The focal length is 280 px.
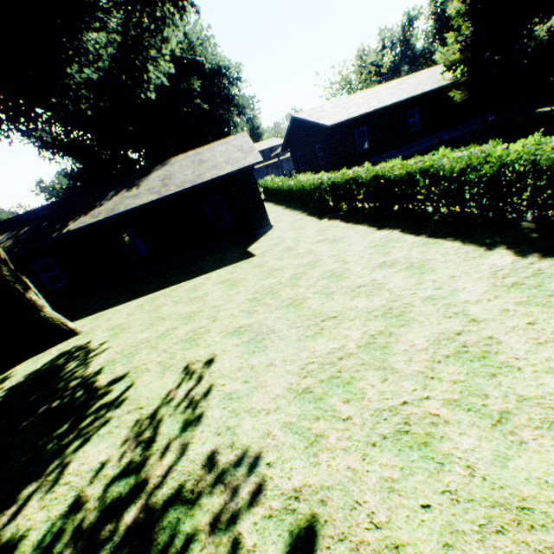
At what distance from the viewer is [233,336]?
20.7 feet

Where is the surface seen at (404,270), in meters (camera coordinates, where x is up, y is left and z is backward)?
(0.15, -2.96, -6.43)

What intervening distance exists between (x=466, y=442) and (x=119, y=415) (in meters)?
5.34

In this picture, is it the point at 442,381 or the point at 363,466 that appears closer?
the point at 363,466

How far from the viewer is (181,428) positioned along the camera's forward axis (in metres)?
4.25

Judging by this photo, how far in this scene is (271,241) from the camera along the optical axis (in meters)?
13.4

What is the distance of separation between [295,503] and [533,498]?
2.05 m

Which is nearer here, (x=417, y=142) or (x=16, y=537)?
(x=16, y=537)

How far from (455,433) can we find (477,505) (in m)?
0.66

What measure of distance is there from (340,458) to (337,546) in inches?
30.1

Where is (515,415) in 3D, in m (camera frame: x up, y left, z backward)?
(-1.44, -2.47, -2.87)

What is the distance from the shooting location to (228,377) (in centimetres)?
500

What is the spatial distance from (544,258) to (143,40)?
1448cm

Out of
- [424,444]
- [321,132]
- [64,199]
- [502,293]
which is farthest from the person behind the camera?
[321,132]

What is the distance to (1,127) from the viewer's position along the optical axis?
12.4m

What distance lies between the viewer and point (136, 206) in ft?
44.7

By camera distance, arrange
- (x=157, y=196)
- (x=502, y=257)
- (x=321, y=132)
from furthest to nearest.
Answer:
1. (x=321, y=132)
2. (x=157, y=196)
3. (x=502, y=257)

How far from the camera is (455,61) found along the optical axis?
19516 mm

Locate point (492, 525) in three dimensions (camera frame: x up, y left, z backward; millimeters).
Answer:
(-1978, -1722, -2209)

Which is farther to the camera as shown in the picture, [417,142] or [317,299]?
[417,142]

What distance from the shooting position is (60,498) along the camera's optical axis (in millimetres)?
3834

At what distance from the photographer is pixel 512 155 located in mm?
5969

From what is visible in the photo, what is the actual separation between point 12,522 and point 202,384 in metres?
2.91
